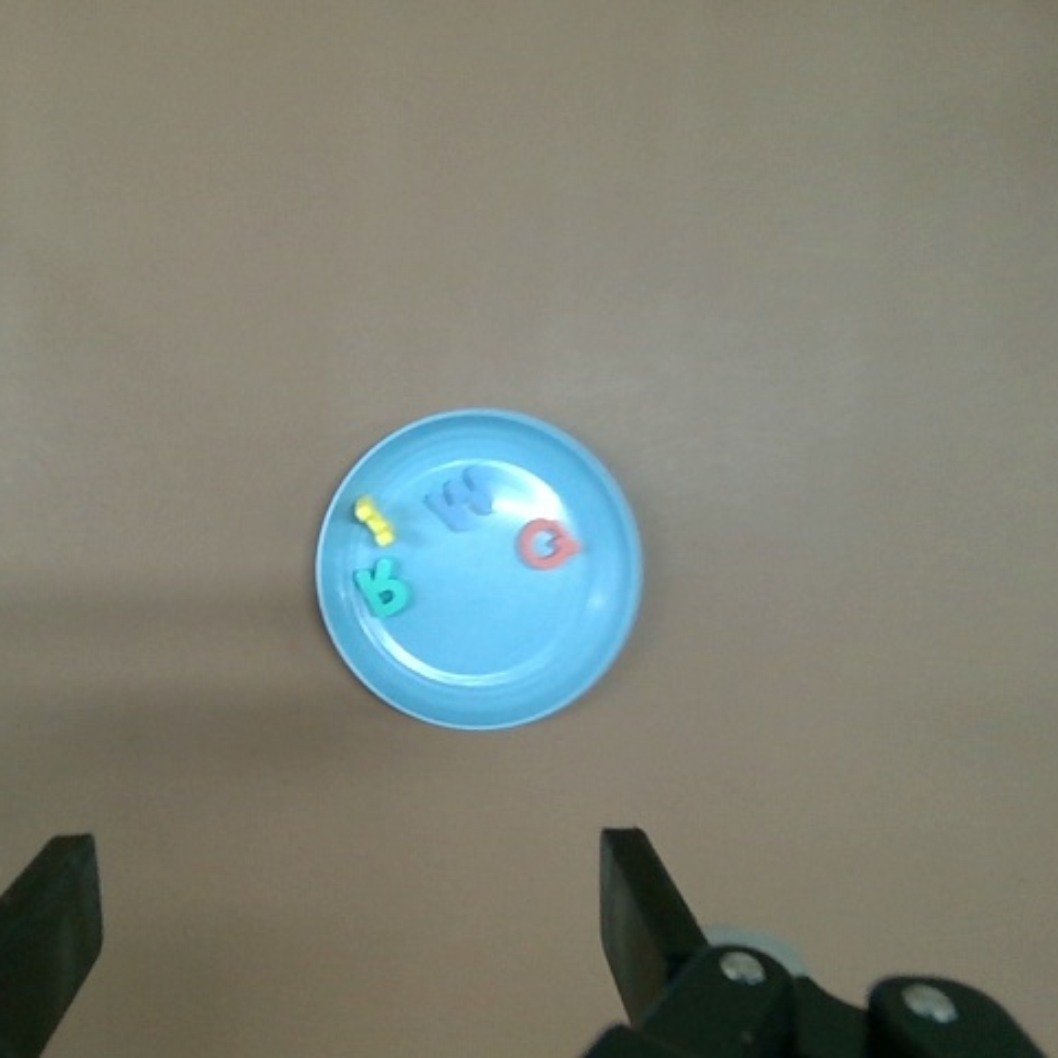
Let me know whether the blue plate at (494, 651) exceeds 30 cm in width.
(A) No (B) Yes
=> A
